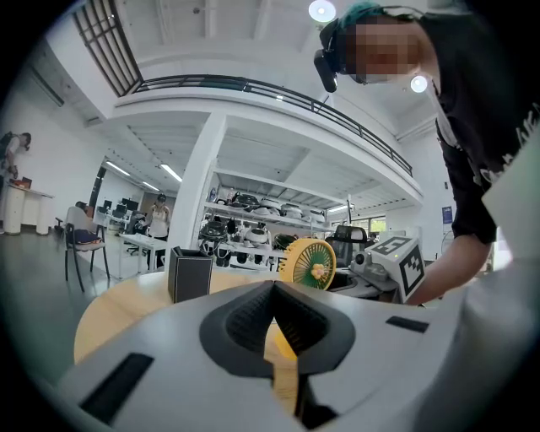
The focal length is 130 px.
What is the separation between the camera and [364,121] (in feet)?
9.077

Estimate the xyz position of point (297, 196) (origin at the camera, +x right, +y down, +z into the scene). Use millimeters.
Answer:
(405, -317, 1894)

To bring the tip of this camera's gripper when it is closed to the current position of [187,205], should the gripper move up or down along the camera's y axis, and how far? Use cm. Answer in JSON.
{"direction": "up", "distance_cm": 17.3}

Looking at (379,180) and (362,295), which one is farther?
(379,180)

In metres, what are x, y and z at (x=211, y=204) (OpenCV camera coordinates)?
(-0.653, -0.137, 1.323)

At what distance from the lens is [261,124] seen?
59.56 inches

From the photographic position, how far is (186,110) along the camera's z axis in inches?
49.93

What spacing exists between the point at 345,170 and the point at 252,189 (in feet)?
7.065

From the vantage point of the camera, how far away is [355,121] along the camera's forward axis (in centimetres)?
220.6

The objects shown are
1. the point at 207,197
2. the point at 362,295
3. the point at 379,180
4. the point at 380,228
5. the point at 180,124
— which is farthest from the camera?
the point at 380,228

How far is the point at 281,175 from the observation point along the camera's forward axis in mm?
3320

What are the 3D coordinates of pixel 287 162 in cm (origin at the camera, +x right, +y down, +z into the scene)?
(37.3, -123.0, 271.9)

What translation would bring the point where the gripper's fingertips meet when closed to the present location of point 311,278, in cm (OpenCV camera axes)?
(4.9, 3.2, 5.3)

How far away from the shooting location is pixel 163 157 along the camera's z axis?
280.0cm

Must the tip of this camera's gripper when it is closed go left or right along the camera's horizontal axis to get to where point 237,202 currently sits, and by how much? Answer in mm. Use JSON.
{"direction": "left", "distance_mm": 368}

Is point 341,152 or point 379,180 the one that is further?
point 379,180

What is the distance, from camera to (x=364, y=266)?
0.560 ft

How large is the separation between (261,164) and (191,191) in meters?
2.130

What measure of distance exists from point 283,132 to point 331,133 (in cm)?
80.0

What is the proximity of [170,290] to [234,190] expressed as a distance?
191.5cm

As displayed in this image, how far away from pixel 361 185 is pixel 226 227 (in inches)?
137.25

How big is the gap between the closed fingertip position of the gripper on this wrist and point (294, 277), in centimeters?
6.3

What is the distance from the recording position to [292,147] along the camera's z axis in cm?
219.6

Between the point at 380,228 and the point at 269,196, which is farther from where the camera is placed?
the point at 380,228

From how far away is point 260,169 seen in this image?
10.410ft

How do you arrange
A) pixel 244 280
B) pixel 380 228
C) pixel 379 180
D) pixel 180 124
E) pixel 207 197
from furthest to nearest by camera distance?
pixel 380 228, pixel 379 180, pixel 180 124, pixel 207 197, pixel 244 280

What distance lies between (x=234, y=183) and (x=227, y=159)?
5.014 feet
